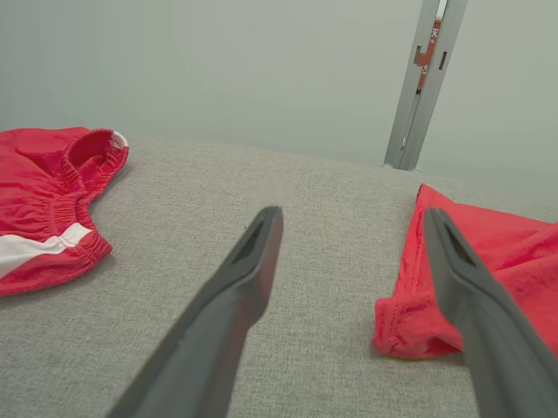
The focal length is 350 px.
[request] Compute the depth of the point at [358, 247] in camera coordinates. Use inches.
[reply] It's 11.8 in away.
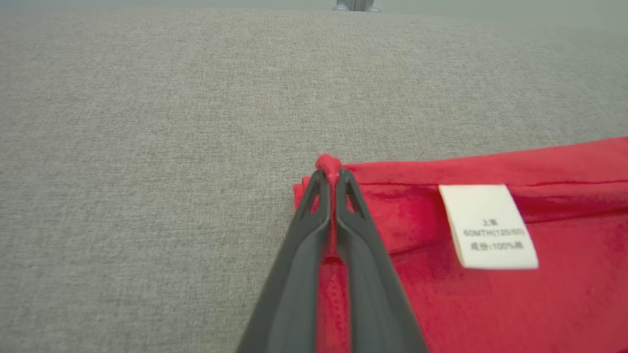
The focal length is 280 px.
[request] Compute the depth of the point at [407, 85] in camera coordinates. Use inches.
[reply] It's 7.5 in away.
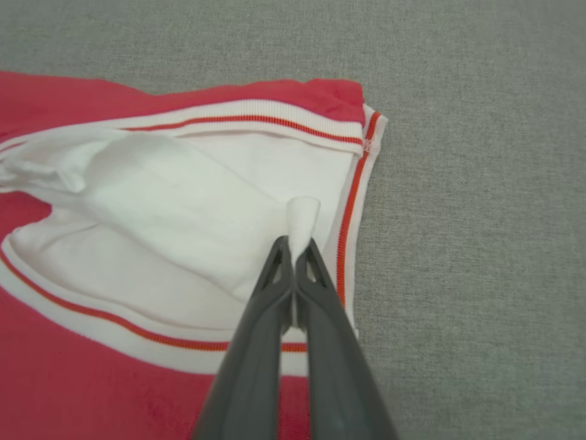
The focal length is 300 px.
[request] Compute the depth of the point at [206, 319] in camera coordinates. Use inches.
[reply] It's 4.9 in away.
